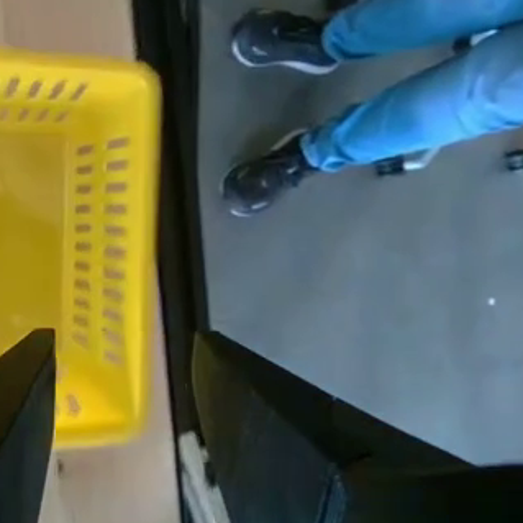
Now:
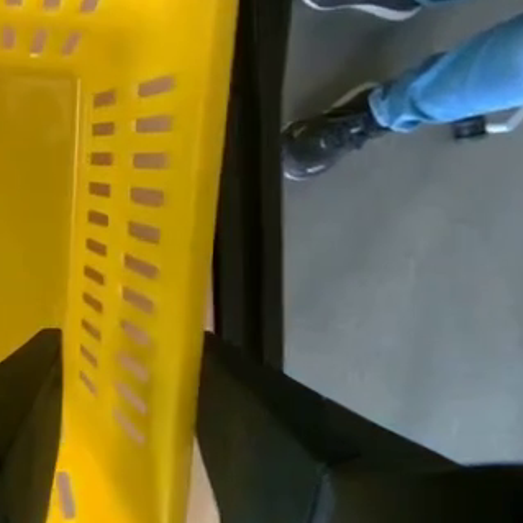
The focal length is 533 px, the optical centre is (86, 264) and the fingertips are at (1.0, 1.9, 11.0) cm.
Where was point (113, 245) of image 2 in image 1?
[97, 243]
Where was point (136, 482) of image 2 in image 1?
[118, 389]
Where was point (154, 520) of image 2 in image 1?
[130, 408]
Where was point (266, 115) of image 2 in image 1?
[187, 165]
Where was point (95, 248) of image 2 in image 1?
[82, 248]
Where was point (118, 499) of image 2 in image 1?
[106, 398]
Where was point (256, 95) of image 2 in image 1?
[180, 151]
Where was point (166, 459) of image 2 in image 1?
[136, 377]
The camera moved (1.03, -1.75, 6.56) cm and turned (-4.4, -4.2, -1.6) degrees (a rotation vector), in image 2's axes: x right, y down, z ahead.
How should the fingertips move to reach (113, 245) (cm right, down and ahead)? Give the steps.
Same point in image 1: (97, 243)
Lens distortion: small
With the camera's turn undone = (97, 243) rotated by (4.4, 4.2, 1.6) degrees = (138, 202)
Disparity in y = 202 - 245 = -43 px
Pixels from centre = 202 - 264 = -62 px
Depth = (focal length × move down - pixels from centre × move ahead) / disparity = (533 × (-1.75) - (-62) × 6.56) / (-43) = (-932.75 - (-406.72)) / (-43) = -526.03 / (-43) = 12.2 cm
Right of the camera = (x - centre x) × depth / focal length = (113 - 86) × 12.2 / 533 = 0.6 cm
Down from the camera = (y - centre y) × depth / focal length = (245 - 264) × 12.2 / 533 = -0.4 cm
Offset = (right, down, depth) - fingertips = (0.6, -0.4, 12.2) - (1.0, 1.9, 11.0) = (-0.4, -2.3, 1.2) cm
Would closing now pinch that exact spot? no
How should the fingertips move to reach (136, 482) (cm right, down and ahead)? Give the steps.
Same point in image 1: (118, 389)
Lens distortion: small
With the camera's turn undone = (118, 389) rotated by (4.4, 4.2, 1.6) degrees = (154, 349)
Disparity in y = 349 - 482 = -133 px
Pixels from centre = 349 - 264 = 85 px
Depth = (focal length × move down - pixels from centre × move ahead) / disparity = (533 × (-1.75) - 85 × 6.56) / (-133) = (-932.75 - 557.6) / (-133) = -1490.35 / (-133) = 11.2 cm
Right of the camera = (x - centre x) × depth / focal length = (136 - 86) × 11.2 / 533 = 1.1 cm
Down from the camera = (y - centre y) × depth / focal length = (482 - 264) × 11.2 / 533 = 4.6 cm
Offset = (right, down, depth) - fingertips = (1.1, 4.6, 11.2) - (1.0, 1.9, 11.0) = (0.1, 2.7, 0.2) cm
Would closing now pinch that exact spot? no
